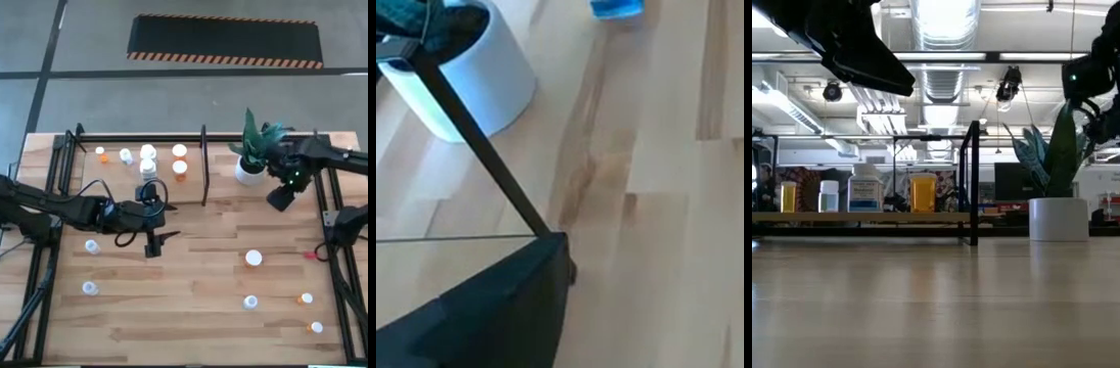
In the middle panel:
What's the spatial distance between the surface at column 687, row 216 and the surface at column 522, row 149?
A) 9.5 centimeters
B) 14.8 centimeters
B) 14.8 centimeters
Distance from camera to the surface at column 522, row 149: does it exceed 32 centimeters?
A) Yes
B) No
A) Yes
Which object, the surface at column 720, row 245 or the surface at column 559, row 67, has more distance to the camera?
A) the surface at column 559, row 67
B) the surface at column 720, row 245
A) the surface at column 559, row 67
How far is the surface at column 741, row 98 away from the surface at column 714, row 30?
A) 5.1 centimeters
B) 8.3 centimeters
C) 3.1 centimeters
B) 8.3 centimeters
Give me the range from the camera to the surface at column 687, row 216.
A) 81.8 centimeters
B) 51.3 centimeters
C) 32.2 centimeters
D) 20.2 centimeters
C) 32.2 centimeters
How far back from the lens is the surface at column 714, row 30?
A) 19.8 centimeters
B) 41.1 centimeters
B) 41.1 centimeters
Along the viewing direction, how far away is the surface at column 741, row 98?
A) 36.0 centimeters
B) 62.2 centimeters
C) 20.8 centimeters
D) 12.1 centimeters
A) 36.0 centimeters
From this vantage point, how far off is the surface at column 495, row 205?
A) 77.4 centimeters
B) 38.7 centimeters
B) 38.7 centimeters
